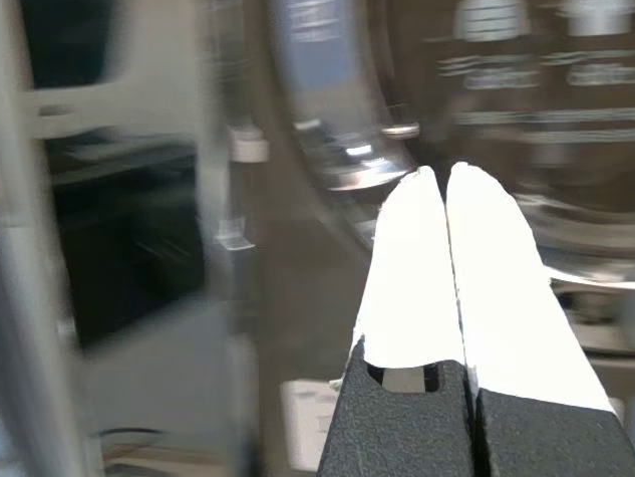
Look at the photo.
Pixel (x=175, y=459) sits 0.677m from the camera.
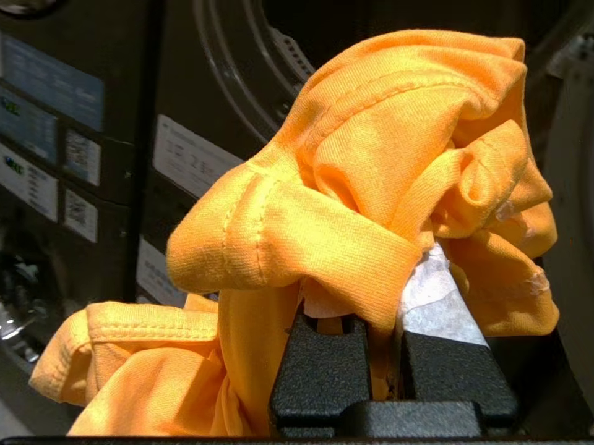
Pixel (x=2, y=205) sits 1.062m from the camera.
